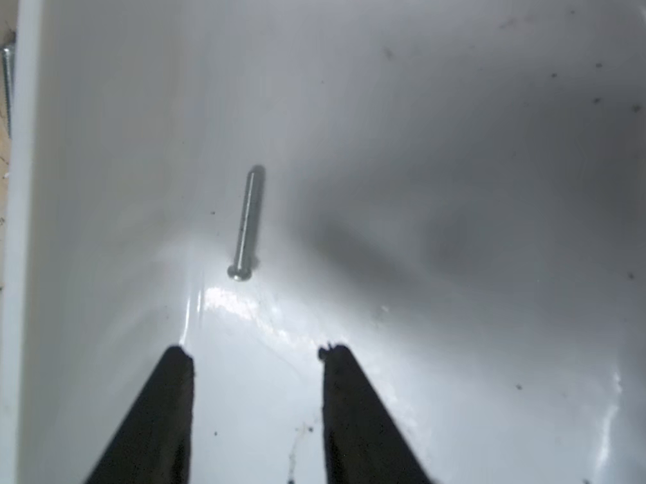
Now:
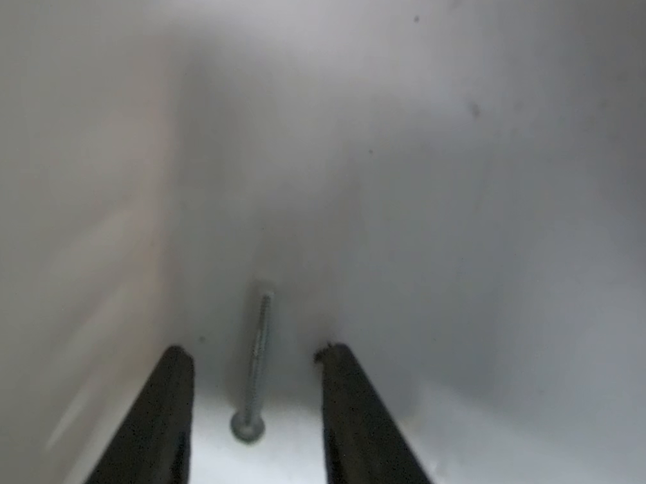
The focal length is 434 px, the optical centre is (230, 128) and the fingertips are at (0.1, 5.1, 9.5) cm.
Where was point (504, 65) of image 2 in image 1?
[405, 23]
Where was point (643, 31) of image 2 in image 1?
out of view
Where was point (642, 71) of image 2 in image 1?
[495, 24]
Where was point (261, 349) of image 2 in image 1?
[250, 212]
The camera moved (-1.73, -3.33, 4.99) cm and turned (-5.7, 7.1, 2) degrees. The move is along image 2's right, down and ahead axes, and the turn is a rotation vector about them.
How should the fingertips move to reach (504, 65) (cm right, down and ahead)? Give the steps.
Same point in image 1: (405, 23)
Lens distortion: small
Corrected for the turn = (405, 23) rotated by (5.7, -7.1, -2) degrees = (345, -24)
Shift in x = 345 - 504 = -159 px
Pixels from centre = 345 - 230 = 115 px
Depth = (focal length * move right - pixels from centre * move ahead) / shift = (434 * (-1.73) - 115 * 4.99) / (-159) = (-750.82 - 573.85) / (-159) = -1324.67 / (-159) = 8.3 cm
Right of the camera = (x - centre x) * depth / focal length = (504 - 230) * 8.3 / 434 = 5.2 cm
Down from the camera = (y - centre y) * depth / focal length = (65 - 128) * 8.3 / 434 = -1.2 cm
Offset = (right, down, depth) - fingertips = (5.2, -1.2, 8.3) - (0.1, 5.1, 9.5) = (5.1, -6.3, -1.2) cm
Between the fingers? no
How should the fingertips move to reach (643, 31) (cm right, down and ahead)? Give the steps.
Same point in image 1: out of view, so can't triangulate
Estimated depth ~ 8.0 cm
Right of the camera = (x - centre x) * depth / focal length = (643 - 230) * 8.0 / 434 = 7.6 cm
Down from the camera = (y - centre y) * depth / focal length = (31 - 128) * 8.0 / 434 = -1.8 cm
Offset = (right, down, depth) - fingertips = (7.6, -1.8, 8.0) - (0.1, 5.1, 9.5) = (7.5, -6.9, -1.5) cm
Between the fingers? no
